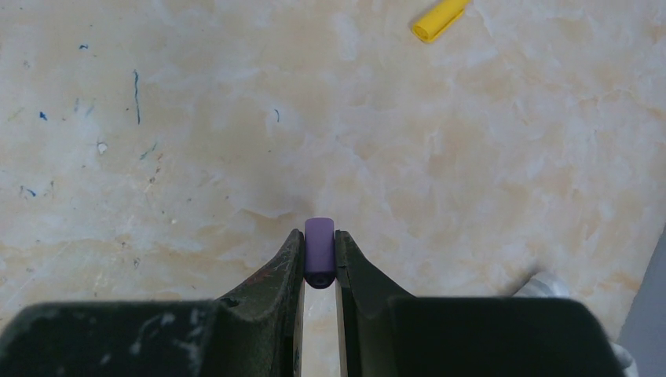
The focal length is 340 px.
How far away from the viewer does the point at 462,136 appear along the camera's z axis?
210 mm

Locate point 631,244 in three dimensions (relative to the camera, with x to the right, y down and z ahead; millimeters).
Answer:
(232, 42, 261)

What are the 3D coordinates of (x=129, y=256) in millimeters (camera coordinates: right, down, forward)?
(-98, 32, 163)

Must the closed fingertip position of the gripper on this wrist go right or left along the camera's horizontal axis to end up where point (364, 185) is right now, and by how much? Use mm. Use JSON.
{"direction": "right", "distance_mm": 22}

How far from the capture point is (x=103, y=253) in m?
0.159

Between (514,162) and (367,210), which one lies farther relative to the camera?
(514,162)

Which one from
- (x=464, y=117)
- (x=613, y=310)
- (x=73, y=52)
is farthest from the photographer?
(x=613, y=310)

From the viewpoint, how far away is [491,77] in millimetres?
212

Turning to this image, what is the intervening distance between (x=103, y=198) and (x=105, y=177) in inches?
0.39

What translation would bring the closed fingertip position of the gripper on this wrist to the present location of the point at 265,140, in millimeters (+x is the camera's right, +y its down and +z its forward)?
(-31, -46, 28)

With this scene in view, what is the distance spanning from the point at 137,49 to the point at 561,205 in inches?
10.87

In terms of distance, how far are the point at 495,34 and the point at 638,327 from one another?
0.262 meters

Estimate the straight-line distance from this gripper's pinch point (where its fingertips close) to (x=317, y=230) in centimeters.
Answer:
1.0

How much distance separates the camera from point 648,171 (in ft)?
0.853

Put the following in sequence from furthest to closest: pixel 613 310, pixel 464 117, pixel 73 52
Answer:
pixel 613 310
pixel 464 117
pixel 73 52

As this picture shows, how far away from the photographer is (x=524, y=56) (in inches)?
8.59

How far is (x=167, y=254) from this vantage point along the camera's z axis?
0.550ft

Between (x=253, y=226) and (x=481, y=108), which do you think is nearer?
(x=253, y=226)

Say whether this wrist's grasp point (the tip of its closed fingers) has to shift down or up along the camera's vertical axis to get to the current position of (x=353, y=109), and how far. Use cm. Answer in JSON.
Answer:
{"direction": "up", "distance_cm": 6.5}

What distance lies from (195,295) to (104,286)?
4.2 cm

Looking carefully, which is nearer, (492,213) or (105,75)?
(105,75)

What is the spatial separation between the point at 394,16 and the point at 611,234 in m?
0.228

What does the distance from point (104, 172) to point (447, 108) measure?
0.187 m

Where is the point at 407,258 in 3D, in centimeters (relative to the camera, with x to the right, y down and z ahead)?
(4.5, 4.1, 20.6)

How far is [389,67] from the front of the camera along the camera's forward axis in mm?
193

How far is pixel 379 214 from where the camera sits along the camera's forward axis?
198 millimetres

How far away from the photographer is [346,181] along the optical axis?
191 millimetres
